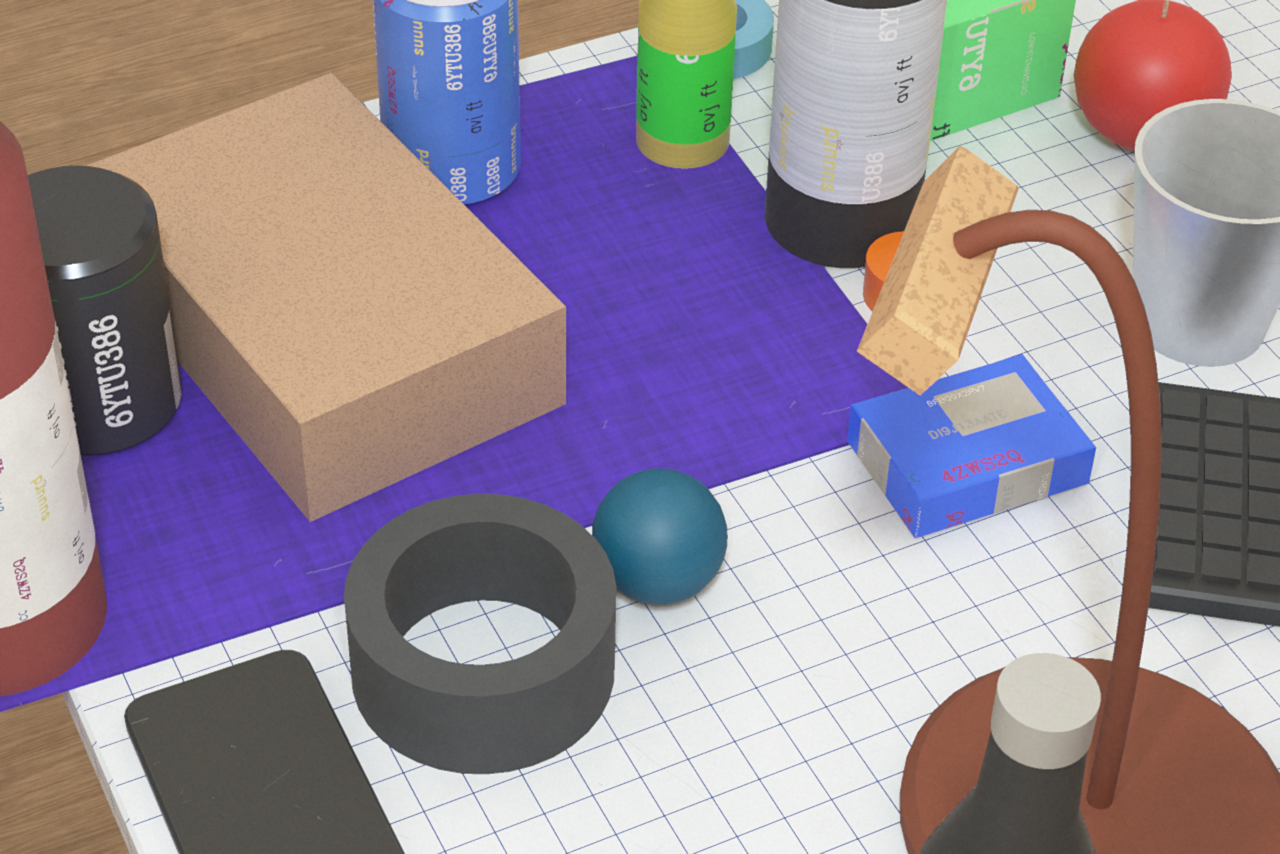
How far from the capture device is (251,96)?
8.268 feet

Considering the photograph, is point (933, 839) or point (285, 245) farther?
point (285, 245)

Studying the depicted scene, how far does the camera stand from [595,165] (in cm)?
128.6

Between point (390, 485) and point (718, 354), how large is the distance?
0.556ft

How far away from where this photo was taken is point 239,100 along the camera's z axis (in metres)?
2.52

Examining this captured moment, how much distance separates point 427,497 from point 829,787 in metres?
0.23

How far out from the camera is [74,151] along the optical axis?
8.049ft

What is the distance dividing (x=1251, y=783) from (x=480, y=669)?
0.30 metres

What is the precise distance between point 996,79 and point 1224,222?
21.9 cm

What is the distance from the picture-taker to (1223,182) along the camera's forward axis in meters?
1.20

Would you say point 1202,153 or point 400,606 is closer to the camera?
point 400,606

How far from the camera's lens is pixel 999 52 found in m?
1.29

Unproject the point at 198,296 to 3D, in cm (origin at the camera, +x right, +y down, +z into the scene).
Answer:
(-19.2, -5.7, 111.9)

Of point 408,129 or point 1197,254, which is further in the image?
point 408,129

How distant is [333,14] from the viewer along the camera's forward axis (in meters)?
2.62

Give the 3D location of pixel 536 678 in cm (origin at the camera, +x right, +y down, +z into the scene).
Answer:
(-4.0, 9.7, 98.6)

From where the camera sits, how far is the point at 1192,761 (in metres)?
1.00
